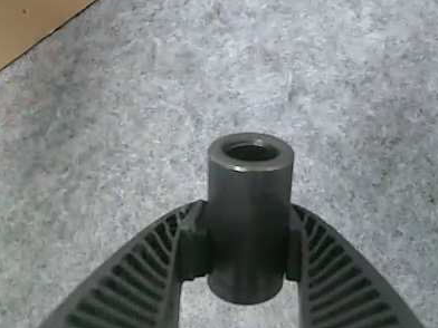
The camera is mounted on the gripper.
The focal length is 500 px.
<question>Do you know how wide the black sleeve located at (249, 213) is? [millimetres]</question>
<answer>20 millimetres</answer>
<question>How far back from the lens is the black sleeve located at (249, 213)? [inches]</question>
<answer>The camera is 5 inches from the black sleeve located at (249, 213).</answer>
